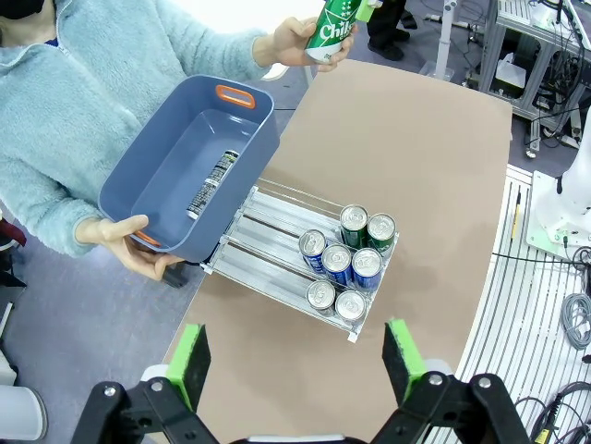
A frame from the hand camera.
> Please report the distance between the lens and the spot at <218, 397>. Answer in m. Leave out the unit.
0.640
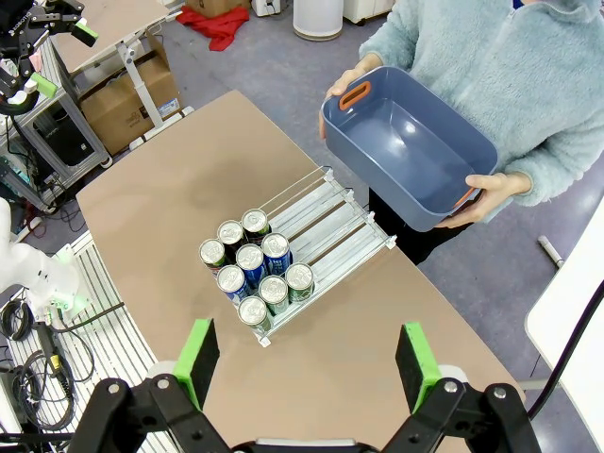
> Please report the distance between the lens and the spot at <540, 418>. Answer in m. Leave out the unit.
1.342
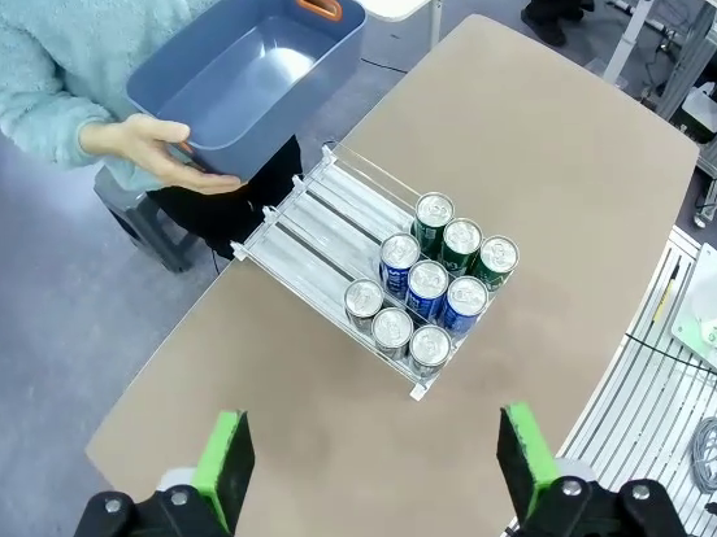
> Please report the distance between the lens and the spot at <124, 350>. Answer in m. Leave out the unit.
1.633
